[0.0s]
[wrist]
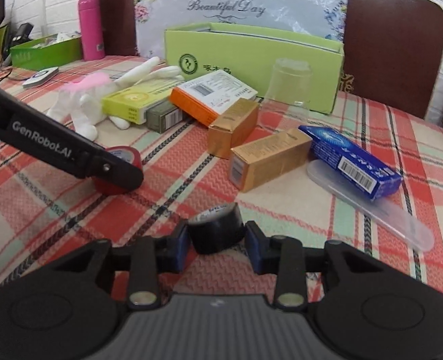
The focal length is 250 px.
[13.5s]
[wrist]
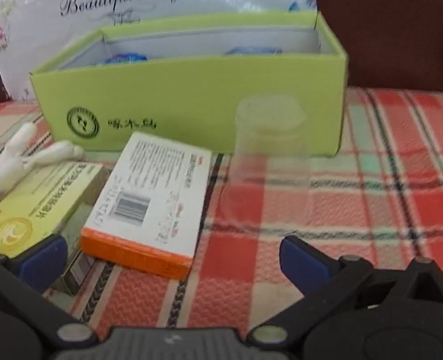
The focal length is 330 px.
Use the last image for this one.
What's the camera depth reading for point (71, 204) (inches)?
Approx. 8.7 inches.
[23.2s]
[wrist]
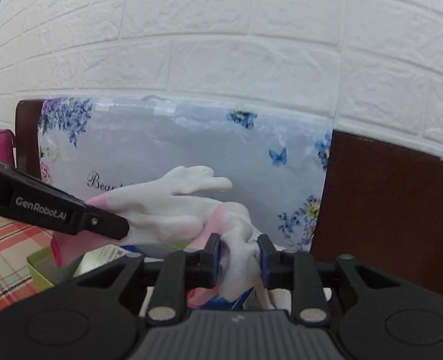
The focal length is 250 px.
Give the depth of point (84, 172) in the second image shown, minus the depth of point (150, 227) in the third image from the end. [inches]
3.3 inches.
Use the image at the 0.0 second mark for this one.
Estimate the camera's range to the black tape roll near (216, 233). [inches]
Approx. 4.8 inches.
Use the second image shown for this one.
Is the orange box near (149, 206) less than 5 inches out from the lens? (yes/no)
No.
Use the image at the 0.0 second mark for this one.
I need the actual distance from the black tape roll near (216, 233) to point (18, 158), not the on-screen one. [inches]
Approx. 10.0 inches.
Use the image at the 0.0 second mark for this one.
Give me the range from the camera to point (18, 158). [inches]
Approx. 8.6 inches.
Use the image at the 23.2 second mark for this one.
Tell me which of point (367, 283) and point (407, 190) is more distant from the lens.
Point (407, 190).
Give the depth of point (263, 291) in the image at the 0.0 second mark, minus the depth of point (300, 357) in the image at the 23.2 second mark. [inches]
3.9 inches.
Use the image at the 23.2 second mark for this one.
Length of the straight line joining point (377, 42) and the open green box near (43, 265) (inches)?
Approx. 17.7 inches.
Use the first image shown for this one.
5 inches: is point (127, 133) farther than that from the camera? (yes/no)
Yes.
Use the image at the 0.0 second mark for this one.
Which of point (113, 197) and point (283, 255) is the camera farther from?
Point (113, 197).
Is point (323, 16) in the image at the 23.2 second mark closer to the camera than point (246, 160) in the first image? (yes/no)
No.
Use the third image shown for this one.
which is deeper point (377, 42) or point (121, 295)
Point (377, 42).
